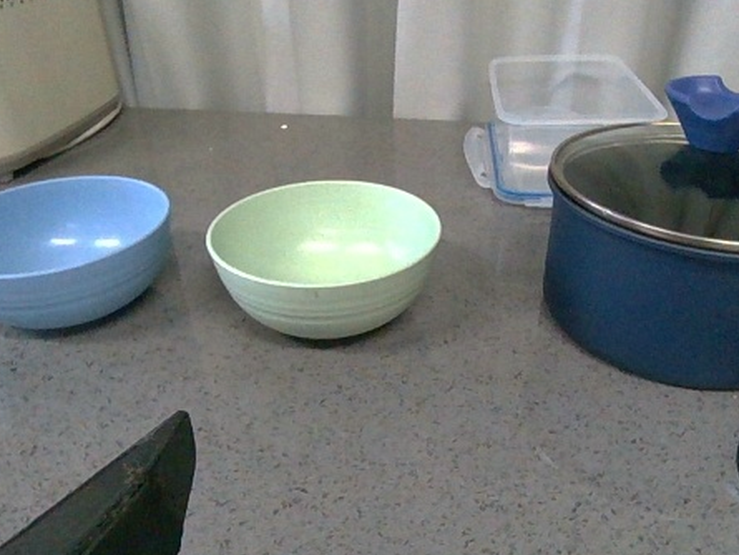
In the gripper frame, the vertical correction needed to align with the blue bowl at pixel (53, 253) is 131 mm down.
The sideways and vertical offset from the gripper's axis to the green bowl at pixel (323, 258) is 59 mm to the left and 134 mm down.
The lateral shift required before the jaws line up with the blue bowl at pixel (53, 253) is 237 mm to the left.
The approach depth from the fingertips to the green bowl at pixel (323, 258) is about 308 mm.
